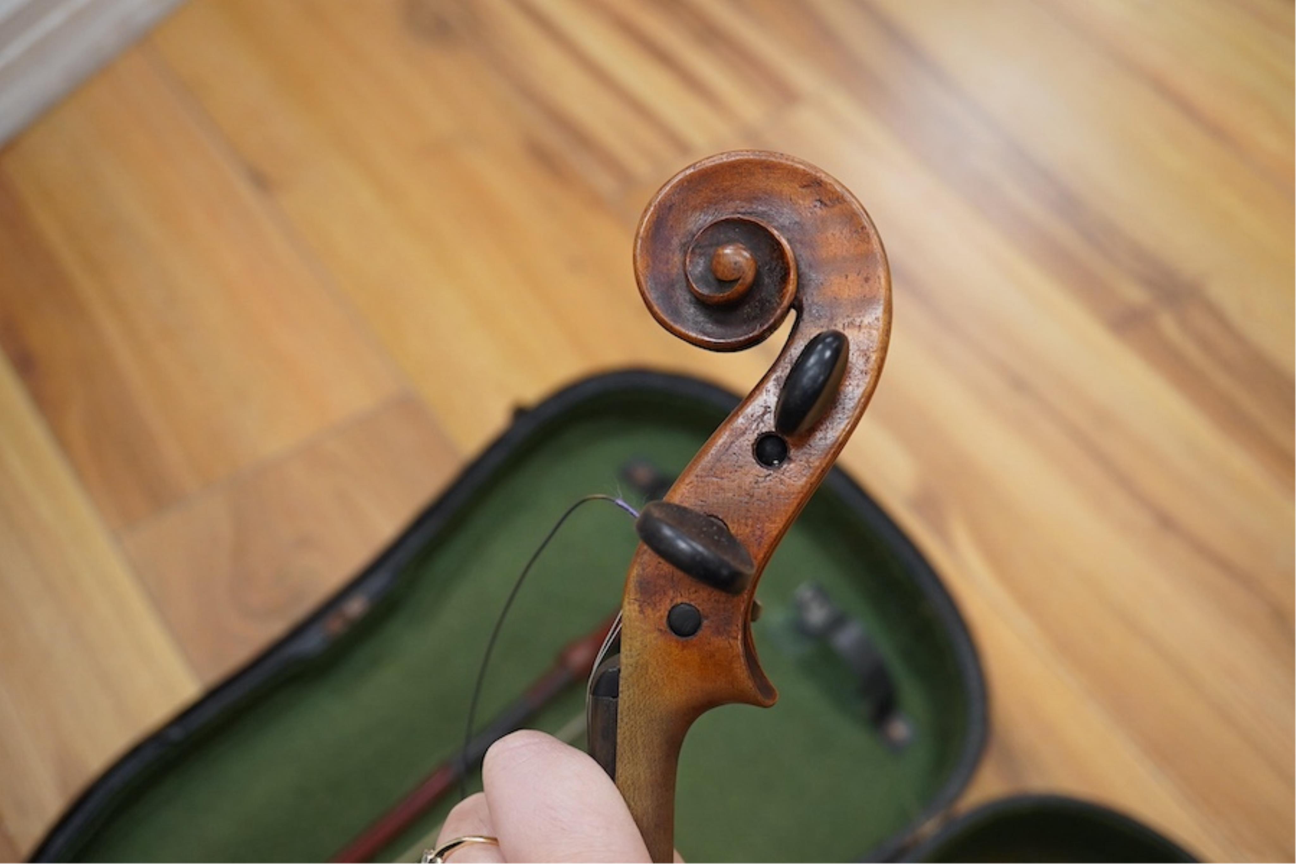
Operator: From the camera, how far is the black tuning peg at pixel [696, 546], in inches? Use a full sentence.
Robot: The range from the camera to the black tuning peg at pixel [696, 546] is 11.8 in.
